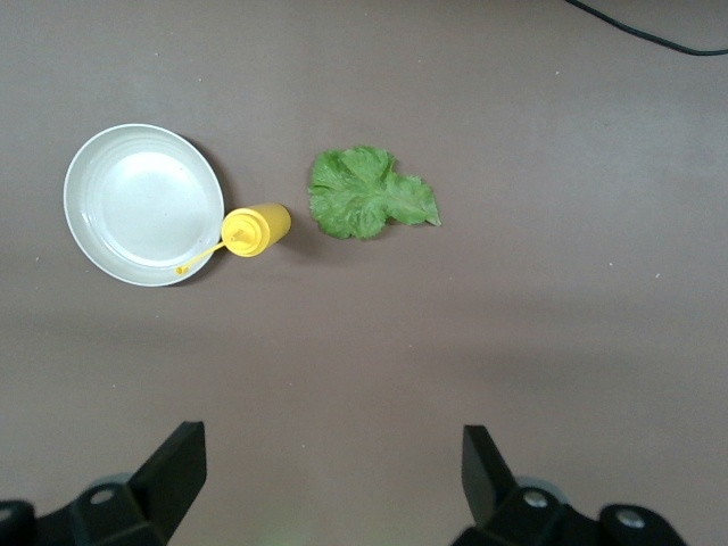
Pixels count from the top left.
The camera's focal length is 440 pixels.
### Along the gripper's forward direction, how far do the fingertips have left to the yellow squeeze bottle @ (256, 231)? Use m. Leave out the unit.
0.266

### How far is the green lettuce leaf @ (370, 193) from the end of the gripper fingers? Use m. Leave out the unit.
0.411

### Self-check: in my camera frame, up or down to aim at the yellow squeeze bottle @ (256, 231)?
up

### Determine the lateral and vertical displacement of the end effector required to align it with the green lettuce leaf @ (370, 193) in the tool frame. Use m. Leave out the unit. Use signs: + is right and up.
[0.019, 0.115]

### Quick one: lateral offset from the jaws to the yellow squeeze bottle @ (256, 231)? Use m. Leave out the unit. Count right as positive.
-0.092

